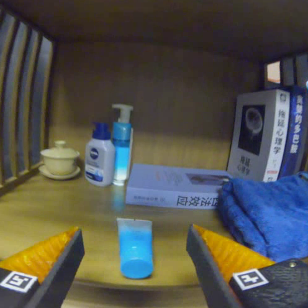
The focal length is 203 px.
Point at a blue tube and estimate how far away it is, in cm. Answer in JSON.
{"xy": [135, 248], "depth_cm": 17.3}
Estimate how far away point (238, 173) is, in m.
0.416
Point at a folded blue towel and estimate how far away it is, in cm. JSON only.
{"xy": [281, 216], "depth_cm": 18.4}
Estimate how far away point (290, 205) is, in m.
0.210
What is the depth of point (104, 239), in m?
0.229
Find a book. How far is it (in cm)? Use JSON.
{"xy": [174, 186], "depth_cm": 35.1}
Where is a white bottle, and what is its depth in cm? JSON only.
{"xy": [99, 155], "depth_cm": 38.8}
